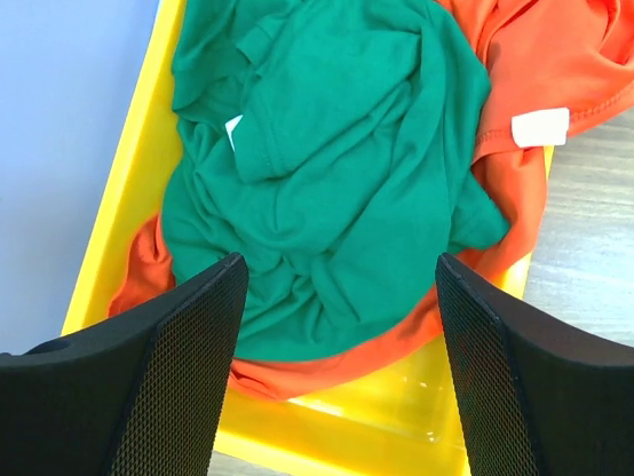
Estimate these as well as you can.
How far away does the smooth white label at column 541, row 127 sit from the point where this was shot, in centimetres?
I'd estimate 21.7 cm.
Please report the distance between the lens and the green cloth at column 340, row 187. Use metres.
That's 0.246 m.
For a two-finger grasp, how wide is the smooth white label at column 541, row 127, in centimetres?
1.7 cm, roughly.
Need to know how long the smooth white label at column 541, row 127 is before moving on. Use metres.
It's 0.026 m long.
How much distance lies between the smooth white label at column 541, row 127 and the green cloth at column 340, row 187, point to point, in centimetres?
10.7 cm or so.
